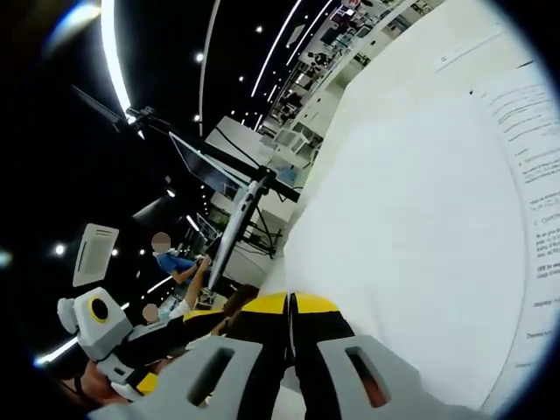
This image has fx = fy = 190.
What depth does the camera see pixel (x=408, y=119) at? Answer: about 8.2 inches
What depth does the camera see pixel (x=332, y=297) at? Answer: about 7.5 inches
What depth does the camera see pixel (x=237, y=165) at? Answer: about 20.7 inches
